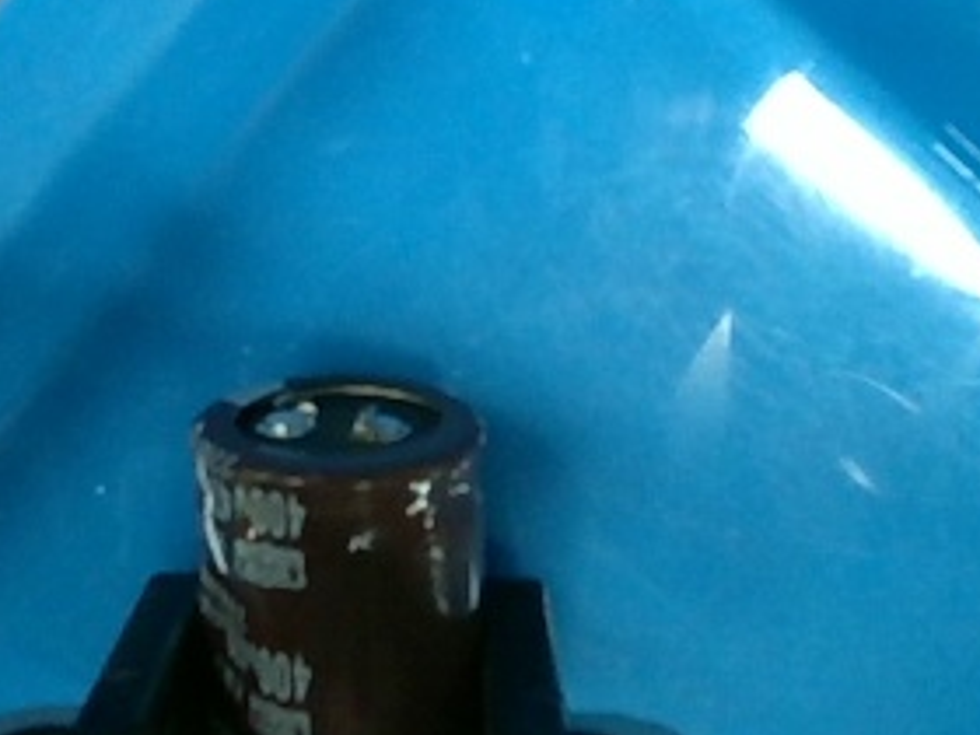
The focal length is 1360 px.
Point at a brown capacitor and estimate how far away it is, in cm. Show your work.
Position in the image: (341, 523)
Opposite edges: (218, 696), (477, 696)
Apparent size = 477 − 218 = 259 px
Actual size ≈ 2.6 cm
Depth = focal length × actual size ÷ apparent size = 1360 × 2.6 ÷ 259 = 13.7 cm
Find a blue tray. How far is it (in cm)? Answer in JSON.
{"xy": [593, 19], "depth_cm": 14.7}
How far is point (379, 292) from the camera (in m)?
0.15
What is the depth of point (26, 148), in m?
0.12
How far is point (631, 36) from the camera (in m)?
0.15
